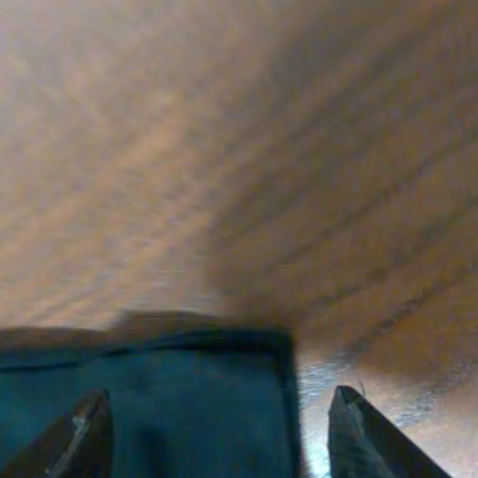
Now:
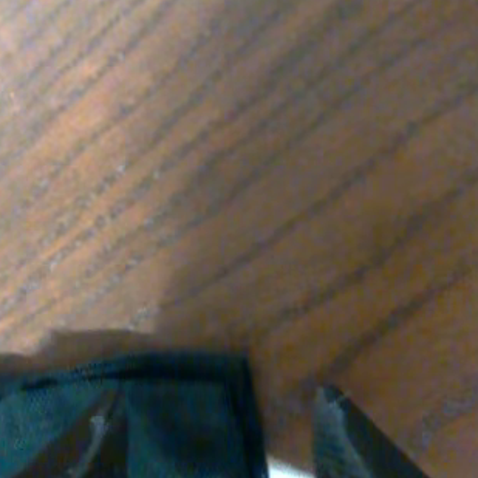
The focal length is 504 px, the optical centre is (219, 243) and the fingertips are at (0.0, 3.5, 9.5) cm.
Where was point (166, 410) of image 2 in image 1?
[222, 375]
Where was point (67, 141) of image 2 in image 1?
[145, 156]
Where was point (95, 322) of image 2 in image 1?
[161, 304]
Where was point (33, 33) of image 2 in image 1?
[118, 66]
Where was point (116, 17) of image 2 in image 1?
[191, 58]
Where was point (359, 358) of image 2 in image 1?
[379, 337]
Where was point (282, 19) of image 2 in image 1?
[329, 69]
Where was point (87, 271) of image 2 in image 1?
[157, 263]
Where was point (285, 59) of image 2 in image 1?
[330, 101]
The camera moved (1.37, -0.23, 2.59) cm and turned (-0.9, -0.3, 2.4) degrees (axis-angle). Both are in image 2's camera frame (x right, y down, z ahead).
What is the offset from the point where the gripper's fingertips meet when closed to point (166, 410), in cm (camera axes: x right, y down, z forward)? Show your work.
In image 1: (222, 375)
Lens distortion: small
With the camera's turn undone = (222, 375) rotated by (0.9, 0.3, -2.4) degrees = (230, 366)
Shift in x = 230 - 166 = 64 px
Pixels from centre = 230 - 219 = 11 px
Depth = (focal length * move right - pixels from centre * move ahead) / shift = (504 * 1.37 - 11 * 2.59) / 64 = (690.48 - 28.49) / 64 = 661.99 / 64 = 10.3 cm
Right of the camera = (x - centre x) * depth / focal length = (166 - 219) * 10.3 / 504 = -1.1 cm
Down from the camera = (y - centre y) * depth / focal length = (410 - 243) * 10.3 / 504 = 3.4 cm
Offset = (right, down, depth) - fingertips = (-1.1, 3.4, 10.3) - (0.0, 3.5, 9.5) = (-1.1, -0.1, 0.8) cm
Between the fingers? maybe
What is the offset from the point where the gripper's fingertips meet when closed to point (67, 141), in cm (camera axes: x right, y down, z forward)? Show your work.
In image 1: (145, 156)
Lens distortion: small
With the camera's turn undone = (145, 156) rotated by (0.9, 0.3, -2.4) degrees = (144, 151)
Shift in x = 144 - 67 = 77 px
Pixels from centre = 144 - 219 = -75 px
Depth = (focal length * move right - pixels from centre * move ahead) / shift = (504 * 1.37 - (-75) * 2.59) / 77 = (690.48 - (-194.25)) / 77 = 884.73 / 77 = 11.5 cm
Right of the camera = (x - centre x) * depth / focal length = (67 - 219) * 11.5 / 504 = -3.5 cm
Down from the camera = (y - centre y) * depth / focal length = (141 - 243) * 11.5 / 504 = -2.3 cm
Offset = (right, down, depth) - fingertips = (-3.5, -2.3, 11.5) - (0.0, 3.5, 9.5) = (-3.5, -5.8, 2.0) cm
Between the fingers? no
